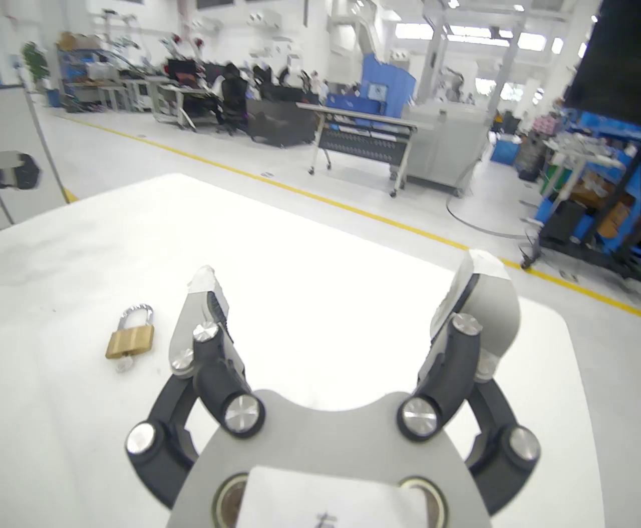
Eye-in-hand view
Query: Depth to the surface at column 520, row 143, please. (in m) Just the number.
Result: 4.72
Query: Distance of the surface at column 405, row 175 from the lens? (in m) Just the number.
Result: 3.22
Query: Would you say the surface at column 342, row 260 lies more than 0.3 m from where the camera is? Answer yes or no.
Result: yes
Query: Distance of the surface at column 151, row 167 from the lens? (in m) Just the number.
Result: 2.72
